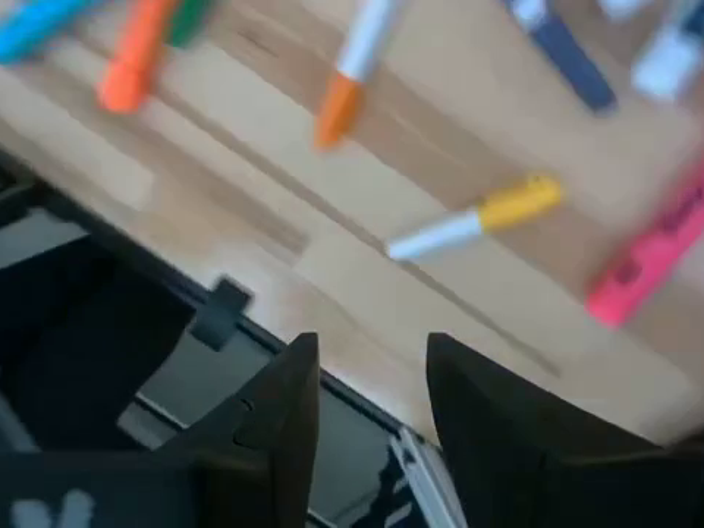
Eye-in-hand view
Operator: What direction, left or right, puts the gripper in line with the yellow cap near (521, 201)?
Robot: right
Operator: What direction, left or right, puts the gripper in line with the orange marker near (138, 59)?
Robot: left
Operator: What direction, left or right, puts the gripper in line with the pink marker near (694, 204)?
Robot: right
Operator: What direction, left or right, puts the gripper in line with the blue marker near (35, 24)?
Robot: left
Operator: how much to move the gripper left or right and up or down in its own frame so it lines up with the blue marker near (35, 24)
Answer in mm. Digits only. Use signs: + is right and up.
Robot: (-160, 88)
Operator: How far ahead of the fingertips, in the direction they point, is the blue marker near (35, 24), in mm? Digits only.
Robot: 174
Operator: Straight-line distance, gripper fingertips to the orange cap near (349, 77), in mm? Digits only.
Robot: 148
